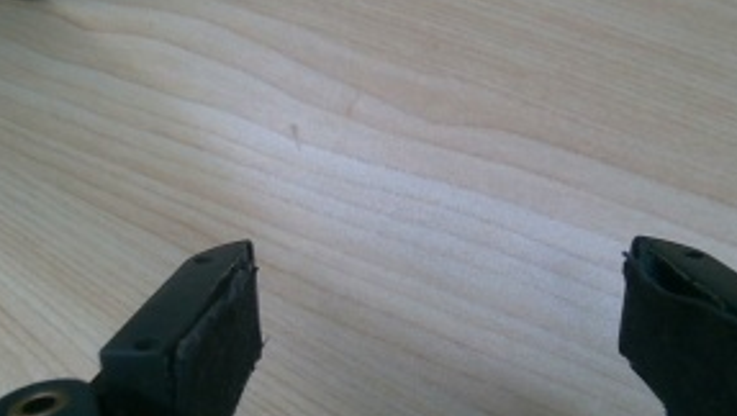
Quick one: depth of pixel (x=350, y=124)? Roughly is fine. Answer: 7 inches
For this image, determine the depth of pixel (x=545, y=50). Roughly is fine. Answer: 7 inches
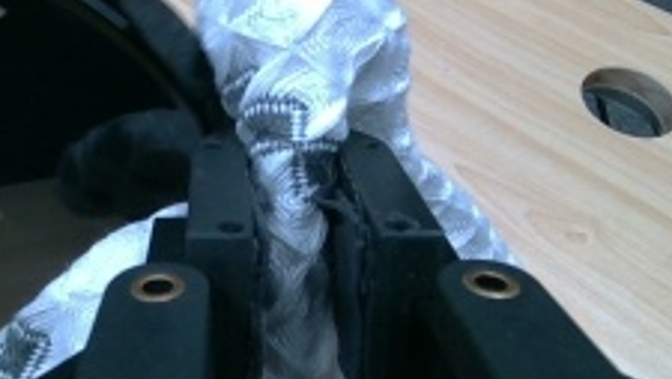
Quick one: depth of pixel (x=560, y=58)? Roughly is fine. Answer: 15 inches
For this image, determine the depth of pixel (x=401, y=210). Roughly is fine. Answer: 3 inches
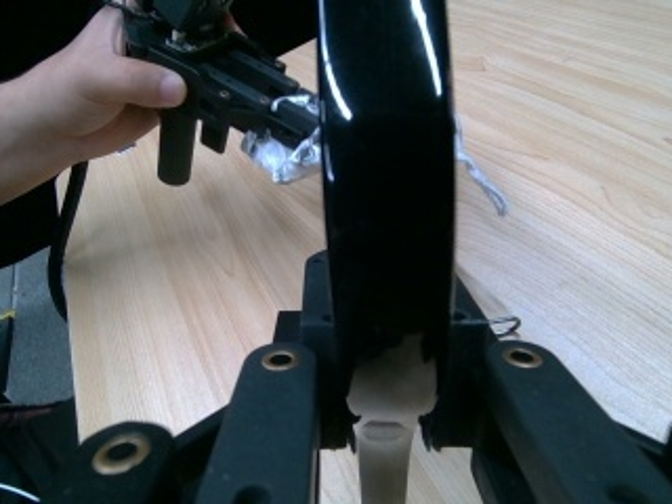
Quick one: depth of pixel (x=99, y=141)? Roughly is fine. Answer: 11 inches
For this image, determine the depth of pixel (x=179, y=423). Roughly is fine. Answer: 10 inches
